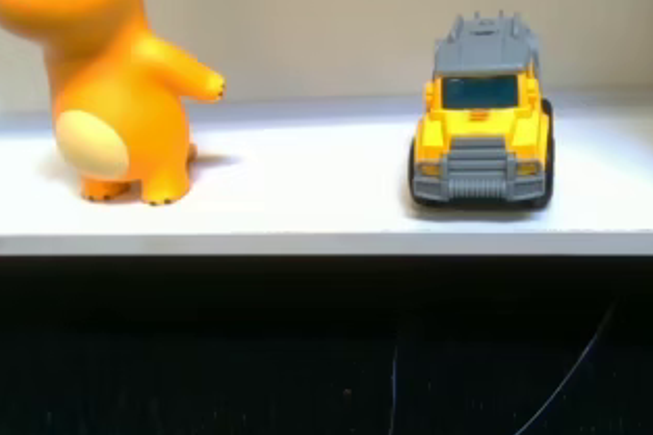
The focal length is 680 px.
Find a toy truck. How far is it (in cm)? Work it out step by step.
Location: (483, 146)
Opposite edges: (480, 201), (484, 16)
Size in pixels = sqrt((484 - 480)**2 + (201 - 16)**2) = 185 px
Real size ~ 8.2 cm
Distance = focal length * real size / size in pixels = 680 * 8.2 / 185 = 30.1 cm
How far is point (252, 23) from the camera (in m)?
0.456
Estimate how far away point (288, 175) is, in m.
0.367
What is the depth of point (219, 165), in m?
0.391
